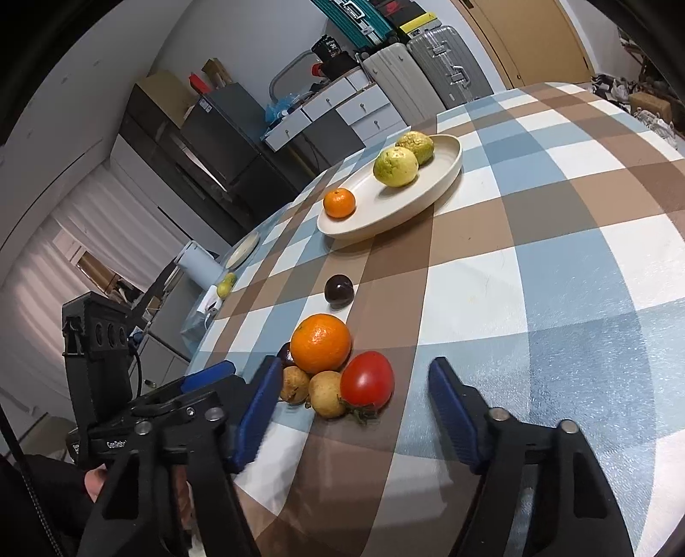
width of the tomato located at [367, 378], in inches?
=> 1.2 inches.
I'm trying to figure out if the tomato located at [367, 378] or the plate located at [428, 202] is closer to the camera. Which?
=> The tomato.
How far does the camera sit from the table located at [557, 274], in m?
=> 0.118 metres.
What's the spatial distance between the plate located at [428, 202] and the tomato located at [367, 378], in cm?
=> 16.4 centimetres.
